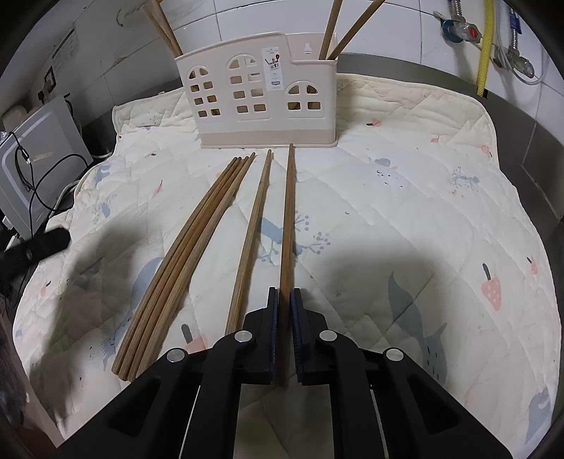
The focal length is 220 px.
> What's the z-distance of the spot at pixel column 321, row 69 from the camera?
The spot at pixel column 321, row 69 sits about 17 centimetres away.
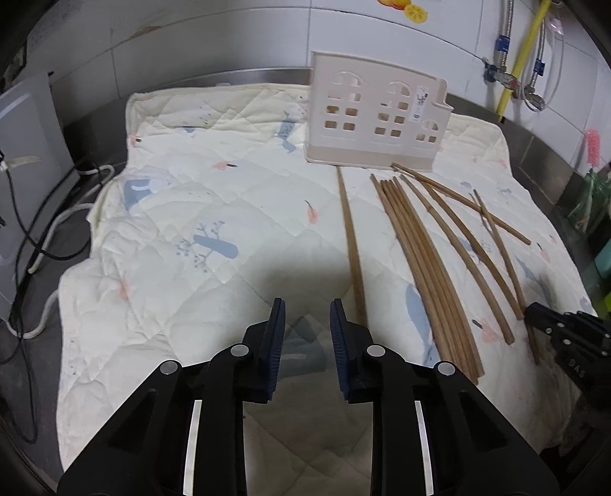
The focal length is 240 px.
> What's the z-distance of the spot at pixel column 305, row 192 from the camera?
The spot at pixel column 305, row 192 sits about 25 centimetres away.
